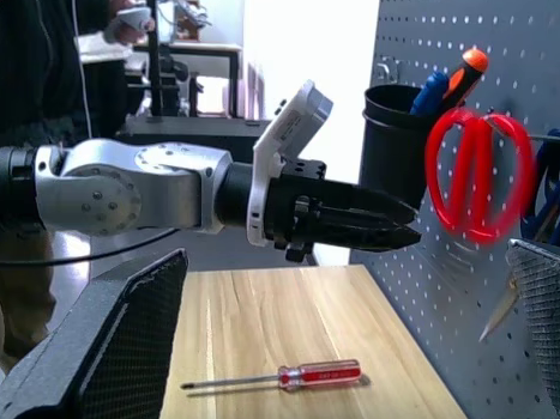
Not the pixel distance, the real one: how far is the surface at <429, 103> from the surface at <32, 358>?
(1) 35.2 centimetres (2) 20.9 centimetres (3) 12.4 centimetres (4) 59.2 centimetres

1

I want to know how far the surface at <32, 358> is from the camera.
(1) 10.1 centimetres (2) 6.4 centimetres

2

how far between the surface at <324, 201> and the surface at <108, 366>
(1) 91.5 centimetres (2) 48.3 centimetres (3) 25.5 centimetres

3

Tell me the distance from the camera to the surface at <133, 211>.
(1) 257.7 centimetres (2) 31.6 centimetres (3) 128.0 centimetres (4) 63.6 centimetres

2

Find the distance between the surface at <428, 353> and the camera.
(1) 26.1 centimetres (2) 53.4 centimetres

2

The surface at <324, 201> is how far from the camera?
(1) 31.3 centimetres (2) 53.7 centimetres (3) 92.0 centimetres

1

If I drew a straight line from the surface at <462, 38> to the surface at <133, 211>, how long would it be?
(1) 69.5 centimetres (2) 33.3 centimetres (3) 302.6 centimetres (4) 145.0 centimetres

2

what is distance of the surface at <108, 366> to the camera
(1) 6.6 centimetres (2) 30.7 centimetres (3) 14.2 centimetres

1

